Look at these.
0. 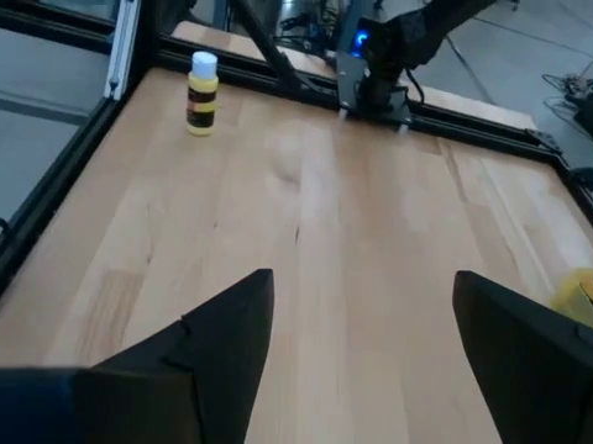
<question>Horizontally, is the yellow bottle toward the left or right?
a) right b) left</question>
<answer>b</answer>
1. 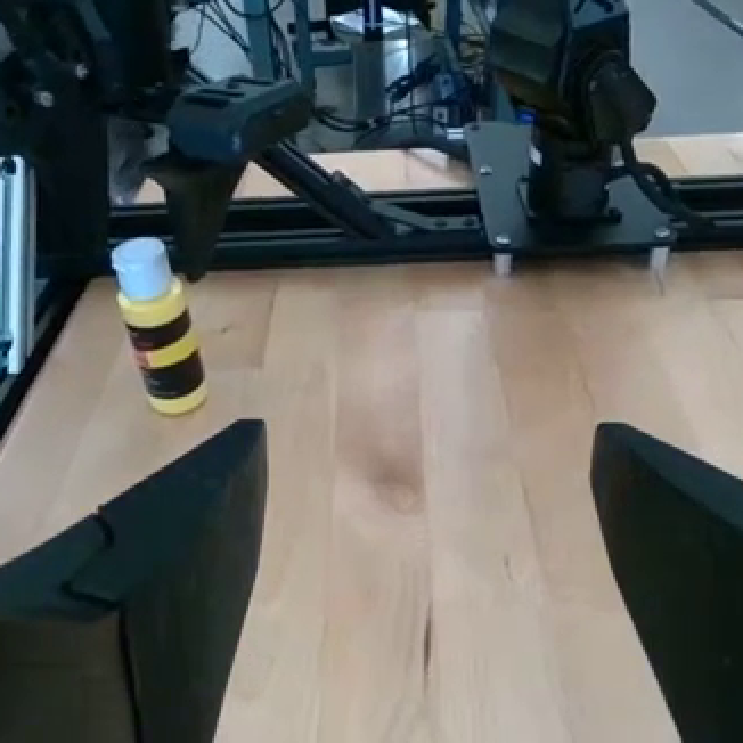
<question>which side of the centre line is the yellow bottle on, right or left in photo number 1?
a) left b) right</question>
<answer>a</answer>
